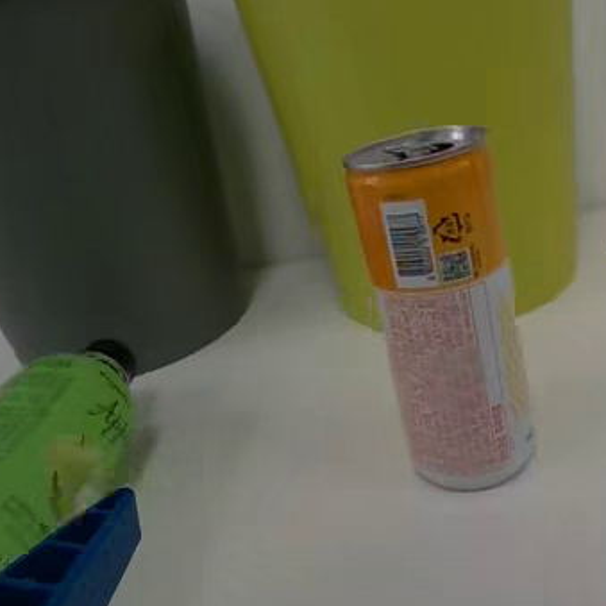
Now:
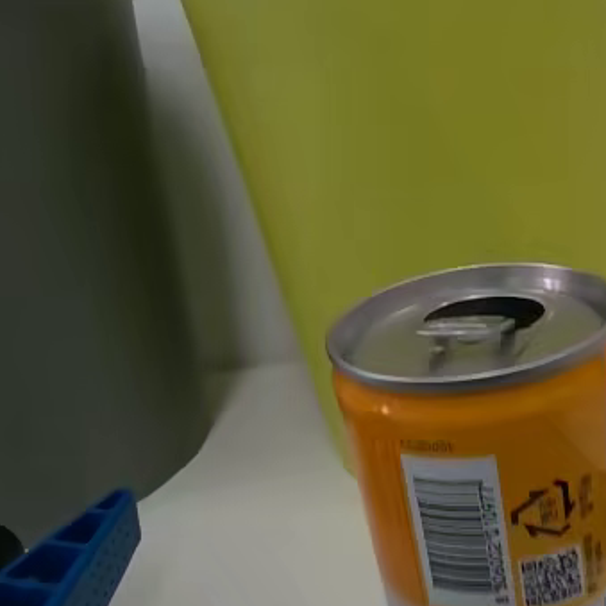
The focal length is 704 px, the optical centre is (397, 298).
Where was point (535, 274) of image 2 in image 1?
[449, 132]
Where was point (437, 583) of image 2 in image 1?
[400, 274]
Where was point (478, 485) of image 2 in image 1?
[416, 215]
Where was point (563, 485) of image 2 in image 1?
[456, 215]
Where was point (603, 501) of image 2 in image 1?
[478, 227]
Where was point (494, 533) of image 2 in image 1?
[425, 240]
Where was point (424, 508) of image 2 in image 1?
[392, 231]
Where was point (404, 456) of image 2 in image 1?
[382, 204]
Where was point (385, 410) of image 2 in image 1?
[373, 182]
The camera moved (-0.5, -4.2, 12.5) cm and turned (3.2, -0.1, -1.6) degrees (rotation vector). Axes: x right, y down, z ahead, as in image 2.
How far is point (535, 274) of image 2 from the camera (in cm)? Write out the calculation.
In image 1: (449, 132)
Lens distortion: small
Corrected for the turn = (449, 132) rotated by (-3.2, 0.1, 1.6) degrees = (454, 174)
Shift in y = 174 − 274 = -100 px
Pixels from centre = 174 − 298 = -124 px
Depth = (focal length × move down − pixels from centre × move ahead) / shift = (704 × (-4.2) − (-124) × 12.5) / (-100) = (-2956.8 − (-1550)) / (-100) = -1406.8 / (-100) = 14.1 cm
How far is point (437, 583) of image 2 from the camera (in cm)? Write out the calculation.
In image 1: (400, 274)
Lens distortion: small
Corrected for the turn = (400, 274) rotated by (-3.2, 0.1, 1.6) degrees = (401, 313)
Shift in y = 313 − 583 = -270 px
Pixels from centre = 313 − 298 = 15 px
Depth = (focal length × move down − pixels from centre × move ahead) / shift = (704 × (-4.2) − 15 × 12.5) / (-270) = (-2956.8 − 187.5) / (-270) = -3144.3 / (-270) = 11.6 cm
